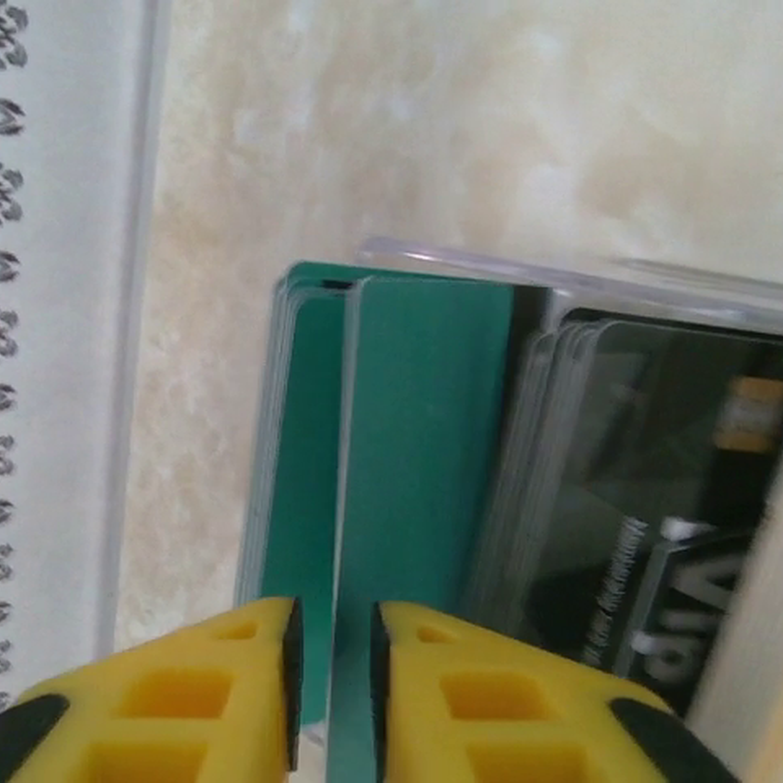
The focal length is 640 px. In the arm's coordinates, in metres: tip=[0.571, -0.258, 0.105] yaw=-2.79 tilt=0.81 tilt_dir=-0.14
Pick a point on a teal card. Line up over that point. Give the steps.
Teal card: at (418, 441)
Spot straight below the gripper: (346, 627)
Gap right in the image ≈ 0.006 m
Gap up in the image ≈ 0.028 m
Image right, in the arm's axes = (cos(yaw), sin(yaw)) = (cos(-2.79), sin(-2.79)) = (-0.939, -0.344)
Image up, in the arm's axes = (-sin(yaw), cos(yaw)) = (0.344, -0.939)
Move = gap right × image right + gap up × image up = 0.006 × (-0.939, -0.344) + 0.028 × (0.344, -0.939) = (0.004, -0.028) m
Target = tip + move = (0.571, -0.258) + (0.004, -0.028) = (0.575, -0.286) m
Distance to move = √(0.004² + (-0.028)²) = 0.028 m
Lined up before moving (within 0.02 m)? 0.028 ≥ 0.02, so no
